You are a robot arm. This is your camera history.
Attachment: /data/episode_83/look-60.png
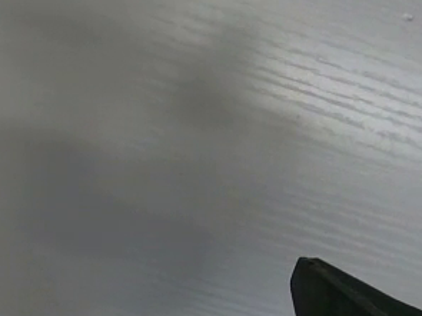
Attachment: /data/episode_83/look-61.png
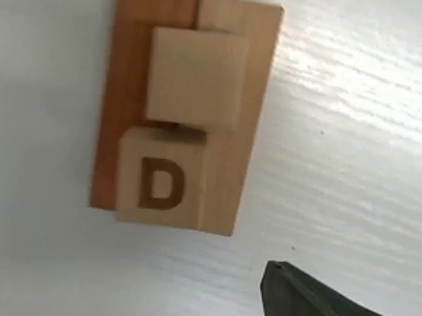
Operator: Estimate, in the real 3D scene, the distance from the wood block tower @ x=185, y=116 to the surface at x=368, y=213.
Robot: Around 96mm.
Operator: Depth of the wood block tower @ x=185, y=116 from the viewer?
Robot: Around 186mm.
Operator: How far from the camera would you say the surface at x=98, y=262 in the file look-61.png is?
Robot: Around 242mm.
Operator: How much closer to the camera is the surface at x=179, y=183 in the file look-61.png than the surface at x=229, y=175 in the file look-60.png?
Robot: 37mm.
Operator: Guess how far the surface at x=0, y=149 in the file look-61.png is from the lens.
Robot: Around 232mm.
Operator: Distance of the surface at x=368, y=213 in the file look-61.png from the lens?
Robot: Around 237mm.
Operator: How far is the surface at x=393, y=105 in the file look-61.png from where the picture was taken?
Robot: Around 229mm.
